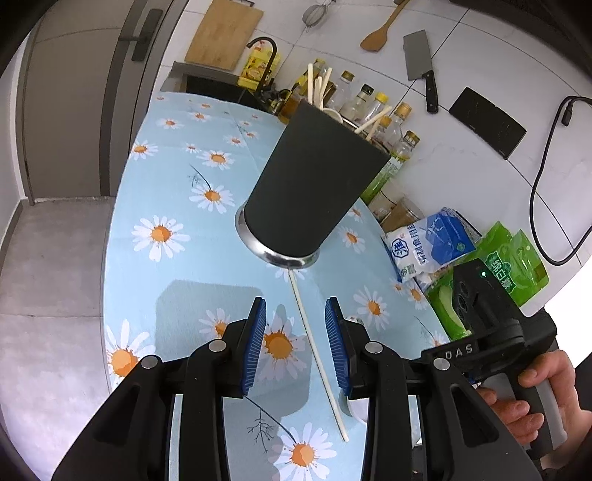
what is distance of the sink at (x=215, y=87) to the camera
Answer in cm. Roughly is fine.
82 cm
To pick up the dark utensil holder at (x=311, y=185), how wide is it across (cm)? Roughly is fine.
10 cm
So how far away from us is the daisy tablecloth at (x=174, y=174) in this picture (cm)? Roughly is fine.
27 cm
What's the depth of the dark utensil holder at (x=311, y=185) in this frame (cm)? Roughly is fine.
20 cm
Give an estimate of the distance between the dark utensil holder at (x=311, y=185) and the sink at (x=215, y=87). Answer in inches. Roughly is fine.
39 in
